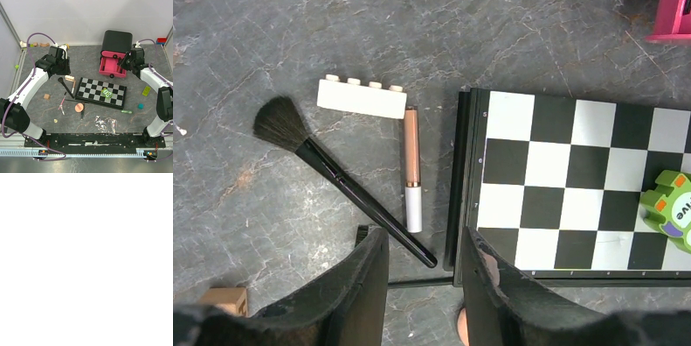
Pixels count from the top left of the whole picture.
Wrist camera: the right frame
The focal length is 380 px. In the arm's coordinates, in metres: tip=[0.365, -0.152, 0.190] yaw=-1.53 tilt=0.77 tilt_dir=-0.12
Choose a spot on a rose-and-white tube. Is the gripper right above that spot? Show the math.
Rose-and-white tube: pixel (411, 178)
Going straight down, the gripper lands at: (394, 183)
Error right in the picture ≈ 0.012 m
Error up in the picture ≈ 0.006 m
Picture right, in the arm's axes = (cos(yaw), sin(yaw)) = (cos(-1.53), sin(-1.53)) = (0.041, -0.999)
Picture up, in the arm's axes = (-sin(yaw), cos(yaw)) = (0.999, 0.041)
Move = error right × picture right + error up × picture up = 0.012 × (0.041, -0.999) + 0.006 × (0.999, 0.041) = (0.006, -0.012) m
New position = tip + move = (0.365, -0.152) + (0.006, -0.012) = (0.371, -0.164) m
Distance to move = √(0.006² + (-0.012)²) = 0.013 m
Lined up (within 0.02 m)? 0.013 < 0.02, so yes
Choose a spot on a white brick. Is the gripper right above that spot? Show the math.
White brick: pixel (361, 95)
Going straight down, the gripper lands at: (394, 183)
Error right in the picture ≈ -0.025 m
Error up in the picture ≈ 0.069 m
Picture right, in the arm's axes = (cos(yaw), sin(yaw)) = (cos(-1.53), sin(-1.53)) = (0.041, -0.999)
Picture up, in the arm's axes = (-sin(yaw), cos(yaw)) = (0.999, 0.041)
Move = error right × picture right + error up × picture up = -0.025 × (0.041, -0.999) + 0.069 × (0.999, 0.041) = (0.068, 0.028) m
New position = tip + move = (0.365, -0.152) + (0.068, 0.028) = (0.433, -0.124) m
Distance to move = √(0.068² + 0.028²) = 0.074 m
Lined up (within 0.02 m)? 0.074 ≥ 0.02, so no
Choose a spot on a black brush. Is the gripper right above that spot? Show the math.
Black brush: pixel (342, 178)
Going straight down, the gripper lands at: (394, 183)
Error right in the picture ≈ -0.043 m
Error up in the picture ≈ 0.006 m
Picture right, in the arm's axes = (cos(yaw), sin(yaw)) = (cos(-1.53), sin(-1.53)) = (0.041, -0.999)
Picture up, in the arm's axes = (-sin(yaw), cos(yaw)) = (0.999, 0.041)
Move = error right × picture right + error up × picture up = -0.043 × (0.041, -0.999) + 0.006 × (0.999, 0.041) = (0.004, 0.043) m
New position = tip + move = (0.365, -0.152) + (0.004, 0.043) = (0.369, -0.109) m
Distance to move = √(0.004² + 0.043²) = 0.043 m
Lined up (within 0.02 m)? 0.043 ≥ 0.02, so no
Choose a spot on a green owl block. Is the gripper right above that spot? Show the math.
Green owl block: pixel (683, 211)
Going straight down, the gripper lands at: (394, 183)
Error right in the picture ≈ 0.234 m
Error up in the picture ≈ -0.024 m
Picture right, in the arm's axes = (cos(yaw), sin(yaw)) = (cos(-1.53), sin(-1.53)) = (0.041, -0.999)
Picture up, in the arm's axes = (-sin(yaw), cos(yaw)) = (0.999, 0.041)
Move = error right × picture right + error up × picture up = 0.234 × (0.041, -0.999) + (-0.024) × (0.999, 0.041) = (-0.014, -0.235) m
New position = tip + move = (0.365, -0.152) + (-0.014, -0.235) = (0.351, -0.387) m
Distance to move = √((-0.014)² + (-0.235)²) = 0.235 m
Lined up (within 0.02 m)? 0.235 ≥ 0.02, so no
